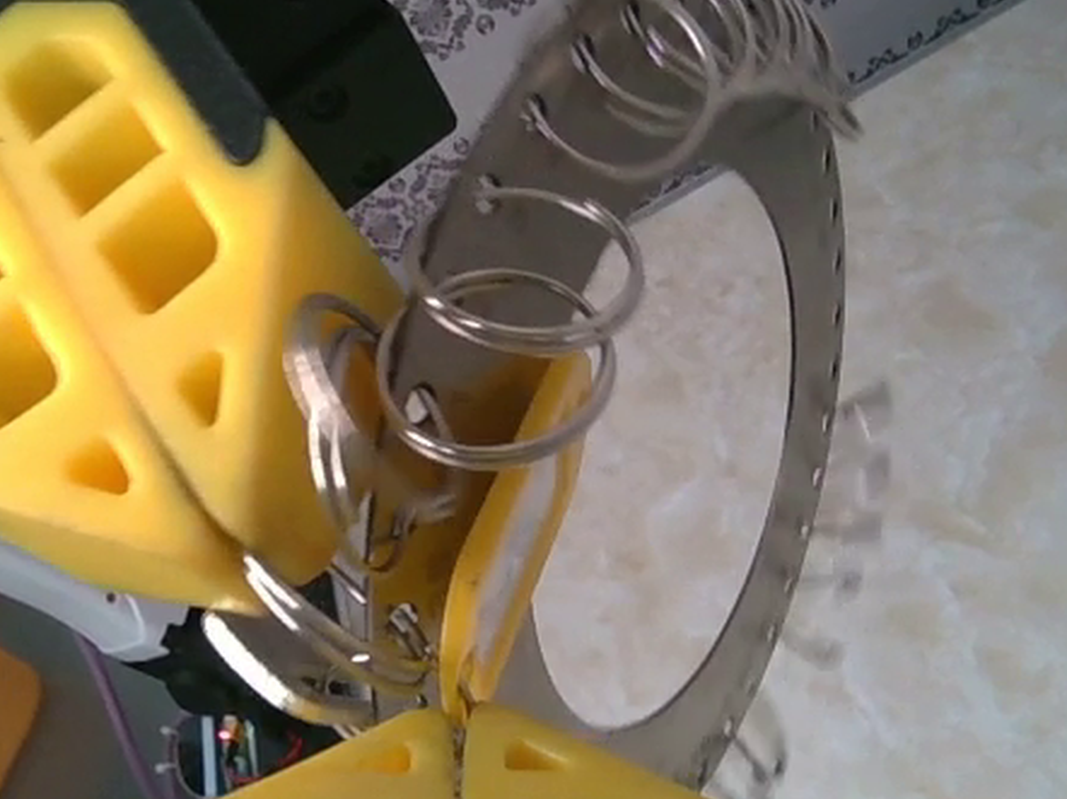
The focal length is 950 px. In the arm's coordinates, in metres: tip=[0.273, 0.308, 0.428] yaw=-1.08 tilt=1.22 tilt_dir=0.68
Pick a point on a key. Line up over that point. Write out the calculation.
Key: pixel (517, 512)
Going straight down, the gripper lands: below the image
Error right in the image ≈ 0.007 m
Error up in the image ≈ 0.027 m
Image right, in the arm's axes = (cos(yaw), sin(yaw)) = (cos(-1.08), sin(-1.08)) = (0.471, -0.882)
Image up, in the arm's axes = (-sin(yaw), cos(yaw)) = (0.882, 0.471)
Move = error right · image right + error up · image up = 0.007 · (0.471, -0.882) + 0.027 · (0.882, 0.471) = (0.027, 0.007) m
New position = tip + move = (0.273, 0.308) + (0.027, 0.007) = (0.300, 0.315) m
Length of the move = √(0.027² + 0.007²) = 0.028 m
Lined up to begin with (within 0.02 m)? 0.028 ≥ 0.02, so no
